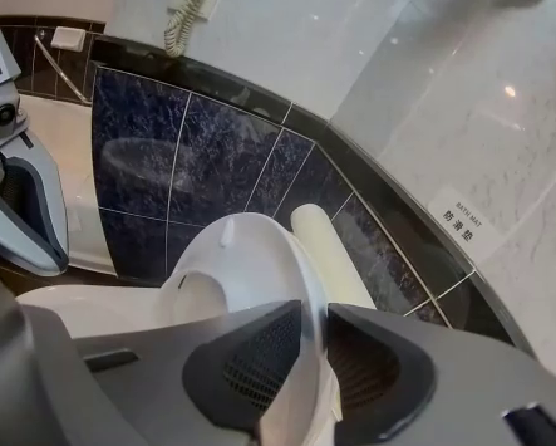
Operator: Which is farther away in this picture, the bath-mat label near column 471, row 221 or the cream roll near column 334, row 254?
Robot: The cream roll.
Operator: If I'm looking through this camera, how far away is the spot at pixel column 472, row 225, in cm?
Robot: Approximately 15.2 cm.
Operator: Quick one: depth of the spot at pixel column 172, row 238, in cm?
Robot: Approximately 65.9 cm.
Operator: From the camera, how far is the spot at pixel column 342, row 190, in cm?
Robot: Approximately 37.8 cm.
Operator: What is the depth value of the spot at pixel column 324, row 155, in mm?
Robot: Approximately 453 mm.
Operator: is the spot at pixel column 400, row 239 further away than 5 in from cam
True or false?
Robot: True.
